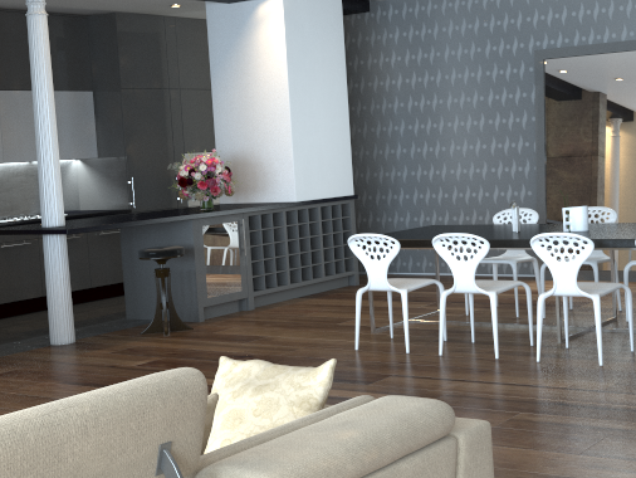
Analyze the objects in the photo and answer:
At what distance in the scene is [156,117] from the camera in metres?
12.4

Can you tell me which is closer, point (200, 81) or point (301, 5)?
point (301, 5)

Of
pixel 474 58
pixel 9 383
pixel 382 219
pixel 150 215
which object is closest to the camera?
pixel 9 383

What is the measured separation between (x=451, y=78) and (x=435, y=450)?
351 inches

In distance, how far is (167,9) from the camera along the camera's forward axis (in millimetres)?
12037

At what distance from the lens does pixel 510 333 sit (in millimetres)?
8068

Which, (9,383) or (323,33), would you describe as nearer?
(9,383)

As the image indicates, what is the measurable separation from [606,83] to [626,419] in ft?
18.9

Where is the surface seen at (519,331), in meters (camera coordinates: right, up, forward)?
(1.49, -0.68, 8.14)

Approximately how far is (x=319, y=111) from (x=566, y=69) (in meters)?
2.47

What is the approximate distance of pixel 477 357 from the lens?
23.9ft

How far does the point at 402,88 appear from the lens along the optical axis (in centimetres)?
1203

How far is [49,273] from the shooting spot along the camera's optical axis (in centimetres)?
911

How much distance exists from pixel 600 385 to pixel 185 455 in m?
4.08

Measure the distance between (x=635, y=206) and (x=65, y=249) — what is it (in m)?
5.15

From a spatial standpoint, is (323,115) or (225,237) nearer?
(225,237)

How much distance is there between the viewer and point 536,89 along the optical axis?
1096 centimetres

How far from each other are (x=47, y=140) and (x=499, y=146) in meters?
4.62

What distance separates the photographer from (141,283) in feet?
33.4

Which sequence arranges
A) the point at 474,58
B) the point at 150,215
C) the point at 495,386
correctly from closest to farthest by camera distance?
the point at 495,386, the point at 150,215, the point at 474,58

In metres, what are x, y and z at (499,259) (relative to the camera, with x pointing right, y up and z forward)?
(1.46, -0.17, 8.90)

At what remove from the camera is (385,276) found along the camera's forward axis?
7.67 m

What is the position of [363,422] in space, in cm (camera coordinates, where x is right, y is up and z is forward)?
(12, -49, 298)
